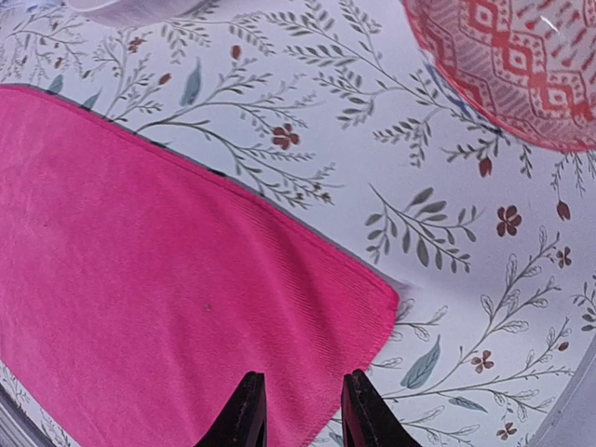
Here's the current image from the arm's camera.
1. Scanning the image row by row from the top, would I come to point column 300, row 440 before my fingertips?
No.
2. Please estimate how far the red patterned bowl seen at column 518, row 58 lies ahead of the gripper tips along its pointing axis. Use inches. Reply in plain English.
To be level with the red patterned bowl seen at column 518, row 58, the gripper must still advance 3.6 in.
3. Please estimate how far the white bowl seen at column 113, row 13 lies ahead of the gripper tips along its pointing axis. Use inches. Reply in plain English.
To be level with the white bowl seen at column 113, row 13, the gripper must still advance 3.7 in.
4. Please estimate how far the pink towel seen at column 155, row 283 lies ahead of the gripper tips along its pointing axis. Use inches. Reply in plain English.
To be level with the pink towel seen at column 155, row 283, the gripper must still advance 3.3 in.
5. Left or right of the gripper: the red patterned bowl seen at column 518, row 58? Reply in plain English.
In the photo, the red patterned bowl seen at column 518, row 58 is found to the right of the gripper.
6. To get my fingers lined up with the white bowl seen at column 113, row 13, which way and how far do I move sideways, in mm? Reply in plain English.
The left-right offset of the white bowl seen at column 113, row 13 with respect to the end effector is 98 mm to the left.
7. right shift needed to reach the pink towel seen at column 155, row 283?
no
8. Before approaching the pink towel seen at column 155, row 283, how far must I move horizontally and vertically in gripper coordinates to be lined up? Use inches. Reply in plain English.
In the gripper's own frame, pointing the fingers straight at the pink towel seen at column 155, row 283 calls for a shift of 3.5 in to the left and 0.9 in down.
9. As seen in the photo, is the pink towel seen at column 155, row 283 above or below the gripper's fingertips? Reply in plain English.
The pink towel seen at column 155, row 283 appears above the gripper's fingertips in the photo.
